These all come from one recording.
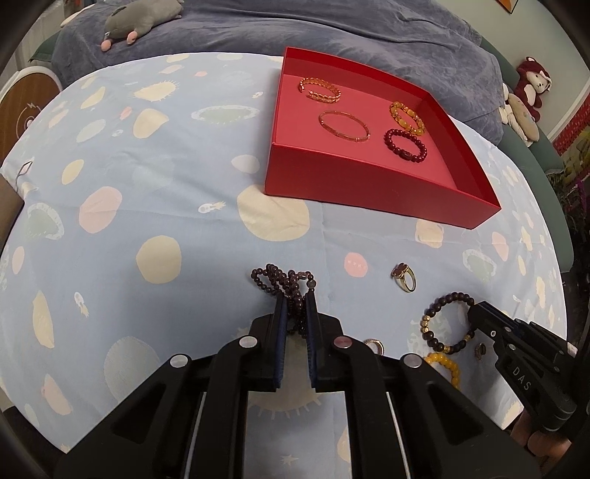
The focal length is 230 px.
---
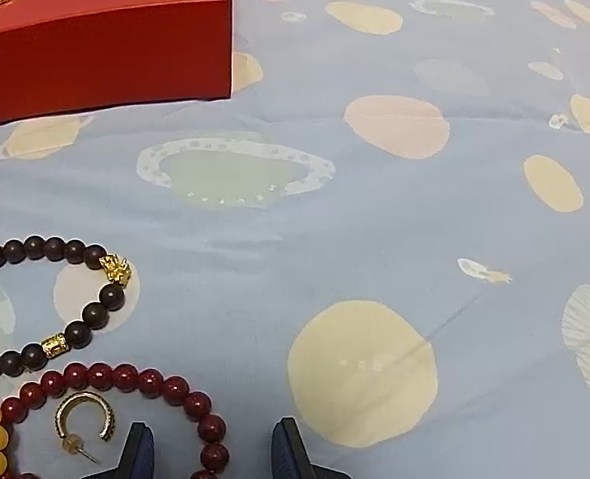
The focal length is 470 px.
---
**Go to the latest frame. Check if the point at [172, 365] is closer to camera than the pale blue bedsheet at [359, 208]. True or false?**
True.

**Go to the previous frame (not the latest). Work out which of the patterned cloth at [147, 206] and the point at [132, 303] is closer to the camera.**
The point at [132, 303].

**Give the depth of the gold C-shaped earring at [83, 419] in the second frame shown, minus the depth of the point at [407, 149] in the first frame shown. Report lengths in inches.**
-5 inches.

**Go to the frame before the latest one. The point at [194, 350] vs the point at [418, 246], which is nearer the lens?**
The point at [194, 350].

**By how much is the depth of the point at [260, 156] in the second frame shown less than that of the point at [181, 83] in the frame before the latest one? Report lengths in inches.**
2 inches.

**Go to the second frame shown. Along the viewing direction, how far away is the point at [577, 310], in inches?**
6 inches.

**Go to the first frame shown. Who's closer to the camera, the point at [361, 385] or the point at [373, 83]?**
The point at [361, 385].

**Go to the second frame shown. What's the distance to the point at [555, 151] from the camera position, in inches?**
8 inches.

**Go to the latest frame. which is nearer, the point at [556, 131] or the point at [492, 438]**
The point at [492, 438].

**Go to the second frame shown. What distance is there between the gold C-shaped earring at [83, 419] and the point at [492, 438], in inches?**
5 inches.

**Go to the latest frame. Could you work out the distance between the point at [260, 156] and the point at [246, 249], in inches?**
2 inches.

